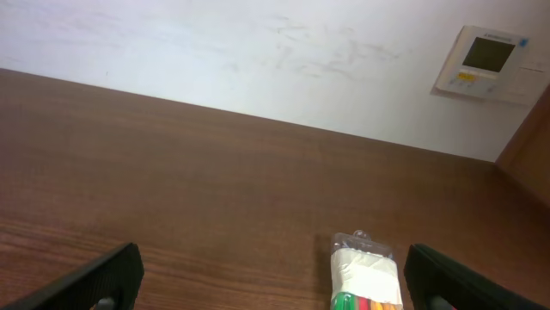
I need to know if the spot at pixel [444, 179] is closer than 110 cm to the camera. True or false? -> true
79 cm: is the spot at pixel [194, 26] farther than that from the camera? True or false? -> false
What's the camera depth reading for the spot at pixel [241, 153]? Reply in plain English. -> 48.3 cm or so.
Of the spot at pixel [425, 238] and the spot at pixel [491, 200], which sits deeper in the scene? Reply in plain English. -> The spot at pixel [491, 200].
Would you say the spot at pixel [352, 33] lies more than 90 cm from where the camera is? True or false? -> false
